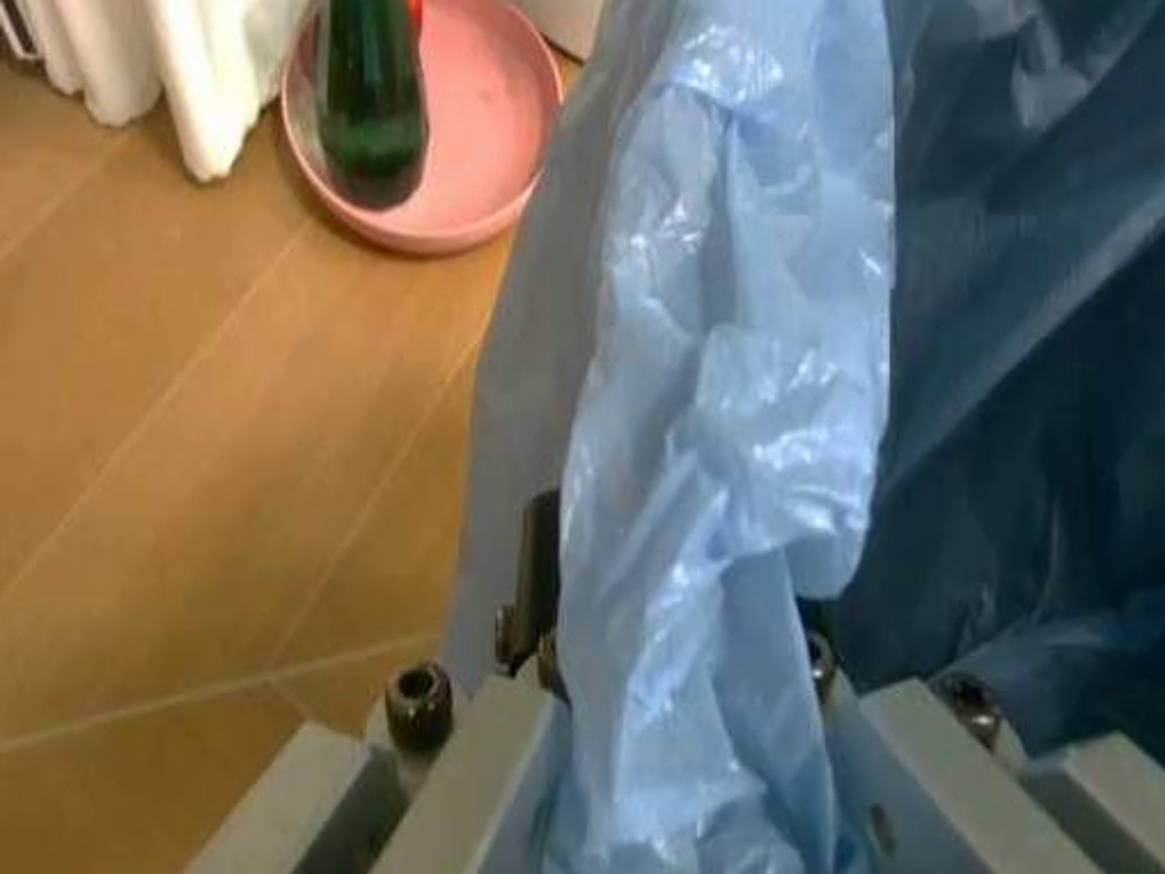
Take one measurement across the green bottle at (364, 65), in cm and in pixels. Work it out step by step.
Physical span ~ 6.3 cm
Edges: (319, 65), (418, 65)
Span in the image = 418 - 319 = 99 px
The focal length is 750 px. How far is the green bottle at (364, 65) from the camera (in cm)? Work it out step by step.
Depth = focal length * physical span / span in the image = 750 * 6.3 / 99 = 47.7 cm
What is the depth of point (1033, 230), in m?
0.183
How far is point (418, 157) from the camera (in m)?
0.539
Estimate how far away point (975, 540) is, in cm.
22.8
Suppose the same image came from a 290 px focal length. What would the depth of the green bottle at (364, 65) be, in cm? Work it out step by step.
Depth = focal length * physical span / span in the image = 290 * 6.3 / 99 = 18.5 cm
